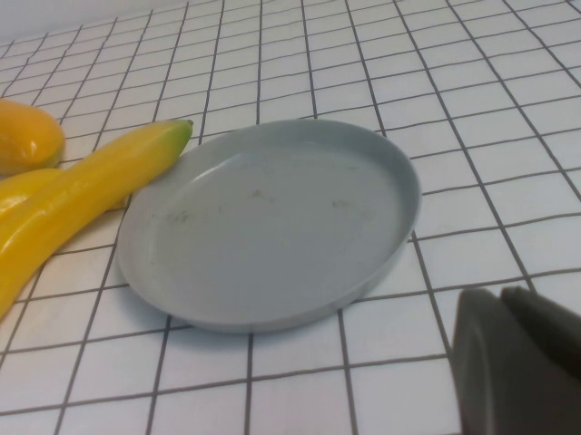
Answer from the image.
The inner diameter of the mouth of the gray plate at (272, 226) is 176 mm.
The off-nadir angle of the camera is 50 degrees.
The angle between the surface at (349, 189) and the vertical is 88 degrees.
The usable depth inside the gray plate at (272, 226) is 14 mm.
